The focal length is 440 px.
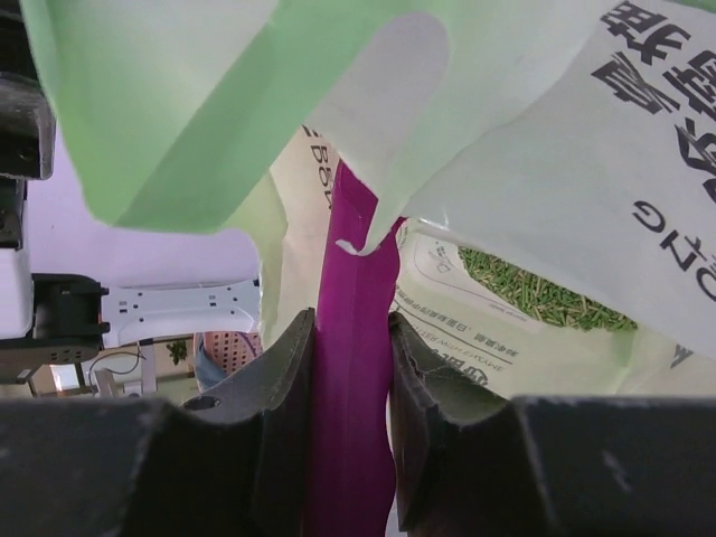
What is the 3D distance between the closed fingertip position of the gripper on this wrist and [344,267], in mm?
30

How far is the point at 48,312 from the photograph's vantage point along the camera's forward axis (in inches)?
18.93

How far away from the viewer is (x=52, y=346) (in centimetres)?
46.4

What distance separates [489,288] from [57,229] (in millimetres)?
742

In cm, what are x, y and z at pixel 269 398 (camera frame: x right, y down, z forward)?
(-1.6, 2.3, 7.7)

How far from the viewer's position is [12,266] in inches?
14.27

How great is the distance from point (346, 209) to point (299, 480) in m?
0.077

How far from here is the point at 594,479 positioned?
0.101 feet

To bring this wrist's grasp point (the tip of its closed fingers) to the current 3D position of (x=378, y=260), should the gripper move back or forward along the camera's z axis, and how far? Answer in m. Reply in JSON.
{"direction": "back", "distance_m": 0.022}

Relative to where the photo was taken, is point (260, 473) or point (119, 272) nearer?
point (260, 473)

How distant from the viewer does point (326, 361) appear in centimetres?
11.4

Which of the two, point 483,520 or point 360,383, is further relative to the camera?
point 360,383

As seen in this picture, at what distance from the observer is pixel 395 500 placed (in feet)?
0.356

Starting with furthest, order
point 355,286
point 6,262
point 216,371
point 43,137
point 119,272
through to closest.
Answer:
point 216,371
point 119,272
point 6,262
point 43,137
point 355,286

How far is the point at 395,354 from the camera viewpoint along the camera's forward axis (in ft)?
0.358

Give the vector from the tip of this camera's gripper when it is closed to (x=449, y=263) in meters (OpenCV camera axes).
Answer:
(0.059, -0.021, 0.126)

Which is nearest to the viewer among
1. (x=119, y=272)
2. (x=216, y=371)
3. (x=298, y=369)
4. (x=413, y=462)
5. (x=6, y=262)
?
(x=413, y=462)

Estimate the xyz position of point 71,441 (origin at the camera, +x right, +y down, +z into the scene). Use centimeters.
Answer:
(-2.1, 1.3, 3.2)

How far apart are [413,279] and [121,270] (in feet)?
2.394

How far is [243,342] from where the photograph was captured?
1.042m

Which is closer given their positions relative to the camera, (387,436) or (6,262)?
(387,436)

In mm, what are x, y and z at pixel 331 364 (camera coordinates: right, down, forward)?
(-7, 24, 113)

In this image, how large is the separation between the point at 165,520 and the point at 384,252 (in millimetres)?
100

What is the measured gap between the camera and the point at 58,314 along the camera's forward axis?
1.588 feet

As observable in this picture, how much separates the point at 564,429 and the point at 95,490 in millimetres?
34

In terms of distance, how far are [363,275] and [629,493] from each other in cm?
9.5

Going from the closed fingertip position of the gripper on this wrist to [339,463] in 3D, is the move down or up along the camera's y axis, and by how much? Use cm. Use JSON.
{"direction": "down", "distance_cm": 2.8}
